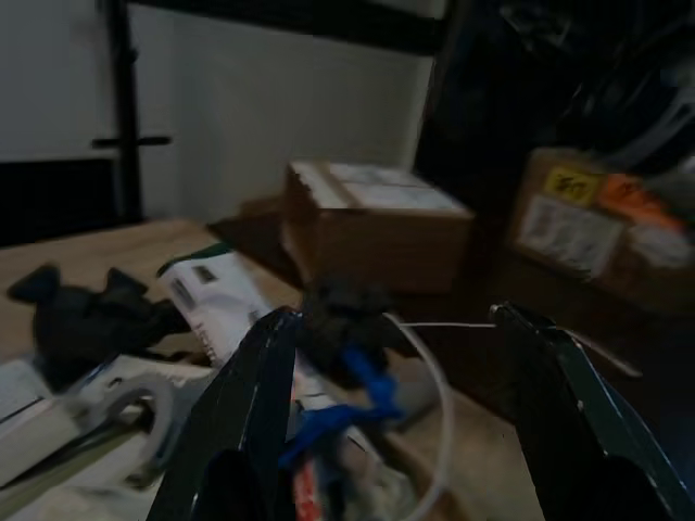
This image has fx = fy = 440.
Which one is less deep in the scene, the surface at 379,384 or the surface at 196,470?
The surface at 196,470.
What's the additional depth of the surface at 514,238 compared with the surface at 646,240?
14.4 cm.
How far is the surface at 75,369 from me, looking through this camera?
27.5 cm.
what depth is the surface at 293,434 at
22.4 cm.
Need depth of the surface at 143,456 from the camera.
19.9 cm.
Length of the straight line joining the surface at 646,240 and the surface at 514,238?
20.7 cm.
